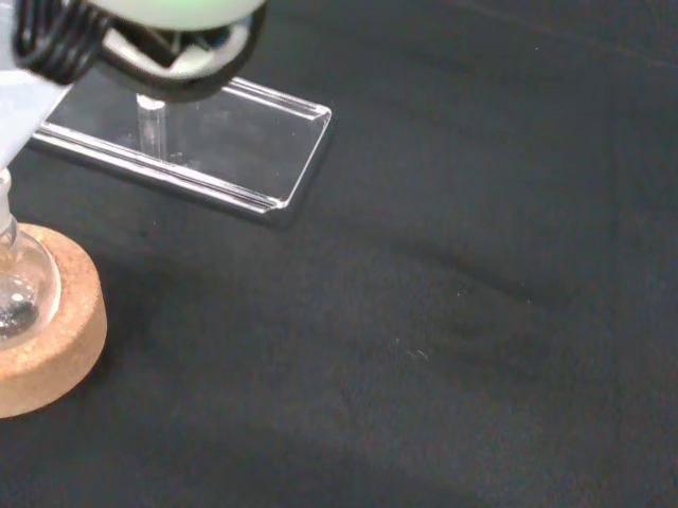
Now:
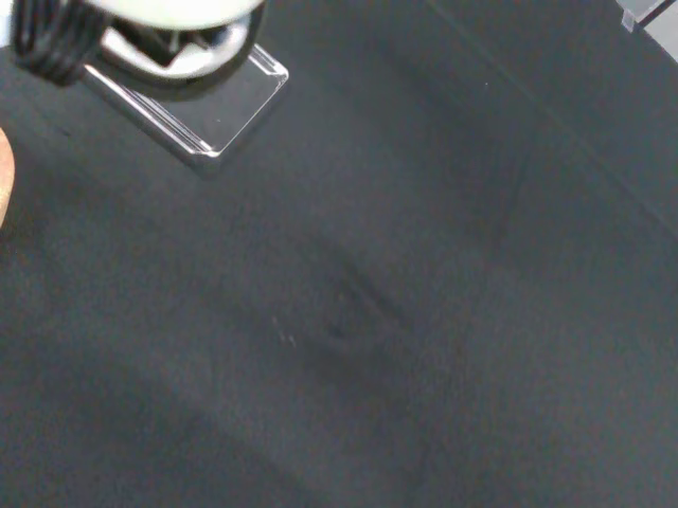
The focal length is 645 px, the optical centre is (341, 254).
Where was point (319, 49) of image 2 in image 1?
[354, 79]
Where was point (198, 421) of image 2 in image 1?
[351, 463]
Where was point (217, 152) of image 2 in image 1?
[286, 202]
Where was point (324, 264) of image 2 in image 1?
[429, 270]
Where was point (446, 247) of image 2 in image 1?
[555, 212]
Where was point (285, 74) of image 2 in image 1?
[328, 112]
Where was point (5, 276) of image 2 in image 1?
[124, 378]
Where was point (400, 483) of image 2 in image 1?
[600, 469]
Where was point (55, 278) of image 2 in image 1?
[170, 366]
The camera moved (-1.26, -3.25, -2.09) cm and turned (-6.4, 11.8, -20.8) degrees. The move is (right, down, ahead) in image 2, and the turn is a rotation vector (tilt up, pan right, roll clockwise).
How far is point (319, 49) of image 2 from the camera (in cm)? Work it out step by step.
In image 1: (354, 79)
Lens distortion: small
Corrected for the turn = (354, 79) rotated by (6.4, -11.8, 20.8) degrees = (299, -9)
Disparity in y = -9 - 49 = -58 px
Pixels from centre = -9 - 254 = -263 px
Depth = (focal length * move down - pixels from centre * move ahead) / disparity = (645 * (-3.25) - (-263) * (-2.09)) / (-58) = (-2096.25 - 549.67) / (-58) = -2645.92 / (-58) = 45.6 cm
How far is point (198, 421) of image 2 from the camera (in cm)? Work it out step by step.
In image 1: (351, 463)
Lens distortion: small
Corrected for the turn = (351, 463) rotated by (6.4, -11.8, 20.8) degrees = (158, 358)
Disparity in y = 358 - 421 = -63 px
Pixels from centre = 358 - 254 = 104 px
Depth = (focal length * move down - pixels from centre * move ahead) / disparity = (645 * (-3.25) - 104 * (-2.09)) / (-63) = (-2096.25 - (-217.36)) / (-63) = -1878.89 / (-63) = 29.8 cm
